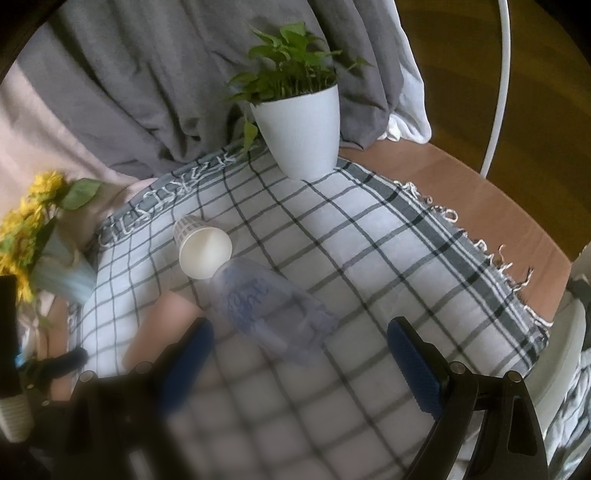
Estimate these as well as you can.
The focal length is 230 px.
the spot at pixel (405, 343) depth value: 8.4 centimeters.
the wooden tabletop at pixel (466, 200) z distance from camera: 29.5 centimeters.
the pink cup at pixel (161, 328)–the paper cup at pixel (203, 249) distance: 11.1 centimeters.
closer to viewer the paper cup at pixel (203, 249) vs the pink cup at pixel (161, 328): The pink cup.
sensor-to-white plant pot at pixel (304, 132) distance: 30.9 centimeters.
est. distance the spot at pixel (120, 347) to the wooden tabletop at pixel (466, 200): 59.3 centimeters.
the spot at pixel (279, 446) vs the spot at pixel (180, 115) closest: The spot at pixel (279, 446).
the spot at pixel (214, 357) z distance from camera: 22.4 centimeters.
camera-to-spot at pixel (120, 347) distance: 24.8 centimeters.
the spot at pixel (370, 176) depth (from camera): 34.8 centimeters.
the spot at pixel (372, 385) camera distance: 17.5 centimeters.
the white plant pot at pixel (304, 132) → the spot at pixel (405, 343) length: 30.2 centimeters.
